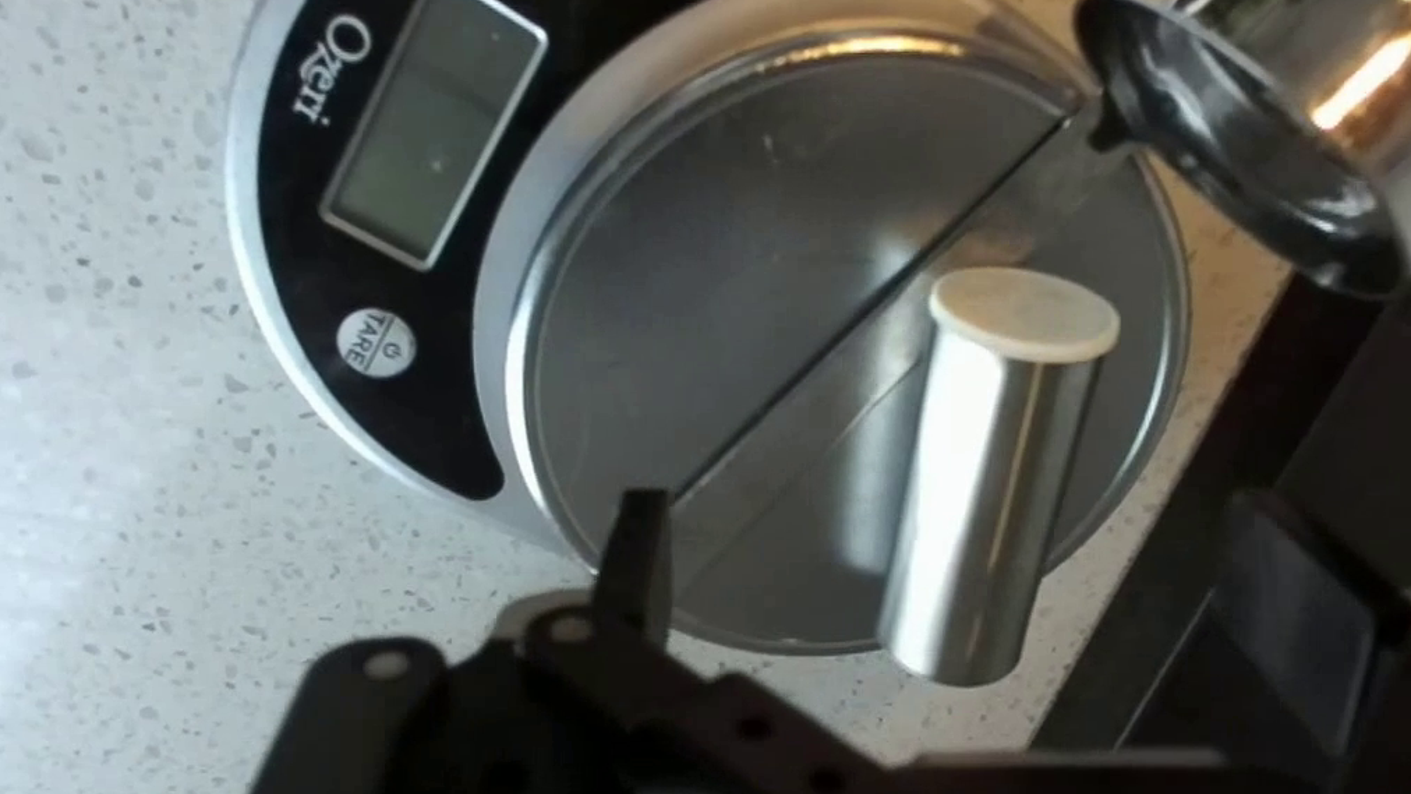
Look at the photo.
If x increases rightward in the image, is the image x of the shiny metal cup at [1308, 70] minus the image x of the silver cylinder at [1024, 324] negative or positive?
positive

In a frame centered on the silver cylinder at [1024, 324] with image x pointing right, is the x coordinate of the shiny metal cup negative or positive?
positive

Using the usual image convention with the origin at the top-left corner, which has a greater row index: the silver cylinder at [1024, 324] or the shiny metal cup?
the silver cylinder

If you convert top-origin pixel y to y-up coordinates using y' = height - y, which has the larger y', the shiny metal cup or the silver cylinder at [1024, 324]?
the shiny metal cup

